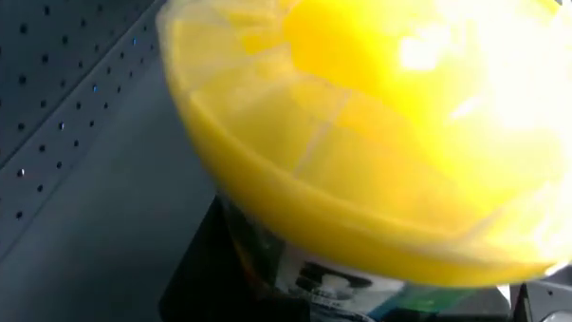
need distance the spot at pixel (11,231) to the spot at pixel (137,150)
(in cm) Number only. 11.3
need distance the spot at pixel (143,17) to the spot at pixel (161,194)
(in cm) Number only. 21.7
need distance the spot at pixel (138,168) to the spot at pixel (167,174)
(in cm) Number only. 2.9
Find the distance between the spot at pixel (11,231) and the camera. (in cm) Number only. 24.6
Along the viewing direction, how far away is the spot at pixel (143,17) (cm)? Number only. 36.2
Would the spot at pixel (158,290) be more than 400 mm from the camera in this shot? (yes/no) no
